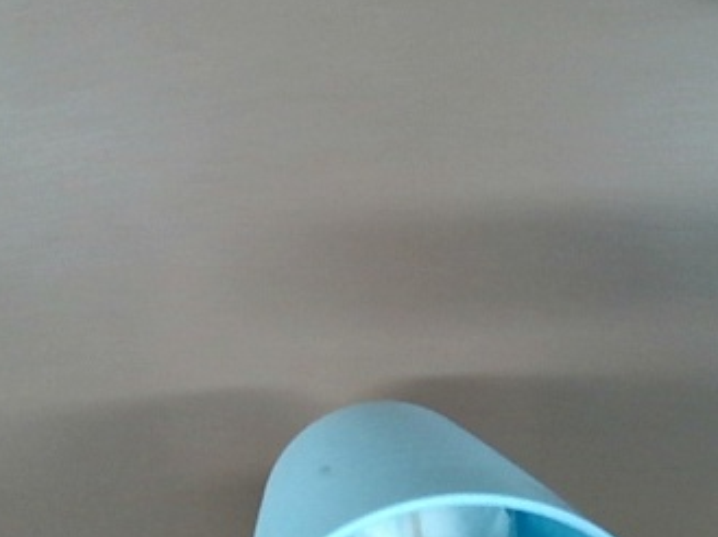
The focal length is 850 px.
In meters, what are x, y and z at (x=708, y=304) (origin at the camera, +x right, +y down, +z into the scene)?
(0.104, 0.011, 0.260)

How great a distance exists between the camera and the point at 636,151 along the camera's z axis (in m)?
0.256

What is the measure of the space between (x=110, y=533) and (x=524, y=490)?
0.154 m

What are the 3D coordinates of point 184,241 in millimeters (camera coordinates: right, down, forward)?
(-51, -8, 246)

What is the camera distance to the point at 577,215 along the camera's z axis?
255 mm

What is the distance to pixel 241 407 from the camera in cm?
25.1

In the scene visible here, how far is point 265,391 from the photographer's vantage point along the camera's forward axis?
25.1 centimetres

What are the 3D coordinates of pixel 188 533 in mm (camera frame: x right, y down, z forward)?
(-53, 82, 252)

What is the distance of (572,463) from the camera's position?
26.1 cm

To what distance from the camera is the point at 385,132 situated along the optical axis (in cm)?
24.9

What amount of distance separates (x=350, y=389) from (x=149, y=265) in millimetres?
70

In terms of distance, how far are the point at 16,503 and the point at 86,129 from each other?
0.376 ft

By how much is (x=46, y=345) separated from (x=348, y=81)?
11.7 cm

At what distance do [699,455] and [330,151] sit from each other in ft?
0.479

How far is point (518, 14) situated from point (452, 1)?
19 mm

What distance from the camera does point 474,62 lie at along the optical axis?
0.250 meters

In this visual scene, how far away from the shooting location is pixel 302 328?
0.251 meters

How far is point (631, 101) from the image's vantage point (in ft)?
0.835
